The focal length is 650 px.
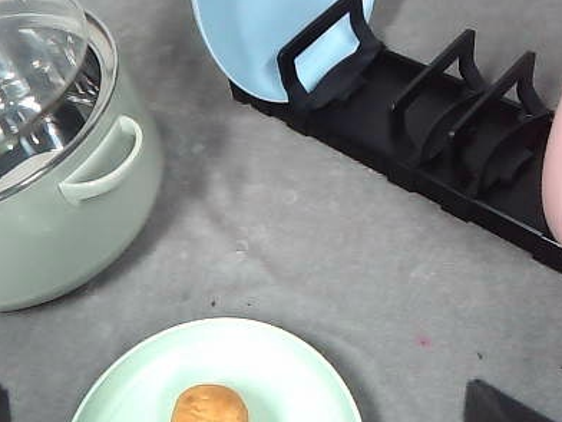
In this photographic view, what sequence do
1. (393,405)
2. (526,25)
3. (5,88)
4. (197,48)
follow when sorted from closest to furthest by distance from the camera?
(393,405) → (5,88) → (526,25) → (197,48)

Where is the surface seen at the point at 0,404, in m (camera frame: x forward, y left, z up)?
(0.112, 0.050, -0.035)

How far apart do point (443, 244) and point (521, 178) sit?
0.082 metres

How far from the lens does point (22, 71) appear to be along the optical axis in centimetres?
55.1

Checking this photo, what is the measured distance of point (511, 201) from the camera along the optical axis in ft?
1.672

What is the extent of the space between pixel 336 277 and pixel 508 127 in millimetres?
191

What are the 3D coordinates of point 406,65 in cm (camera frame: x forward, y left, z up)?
(60.6, -11.3, 13.1)

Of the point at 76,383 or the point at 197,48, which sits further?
the point at 197,48

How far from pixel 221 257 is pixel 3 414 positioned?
419mm

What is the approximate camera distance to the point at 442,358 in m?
0.448

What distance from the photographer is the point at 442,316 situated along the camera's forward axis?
0.468 m

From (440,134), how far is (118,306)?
0.296 meters

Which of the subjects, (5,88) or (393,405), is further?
(5,88)

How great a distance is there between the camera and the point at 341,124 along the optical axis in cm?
57.9

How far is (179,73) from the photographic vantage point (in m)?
0.674

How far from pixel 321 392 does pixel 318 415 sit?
1.5cm

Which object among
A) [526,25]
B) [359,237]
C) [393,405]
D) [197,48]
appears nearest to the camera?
[393,405]

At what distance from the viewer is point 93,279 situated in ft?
1.730

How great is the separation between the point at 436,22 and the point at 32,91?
390 mm

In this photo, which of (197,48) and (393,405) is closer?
(393,405)

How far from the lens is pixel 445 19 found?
26.16 inches

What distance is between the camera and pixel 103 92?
0.467 metres

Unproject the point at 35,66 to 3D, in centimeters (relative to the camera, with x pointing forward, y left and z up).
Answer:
(54.3, 20.7, 12.1)
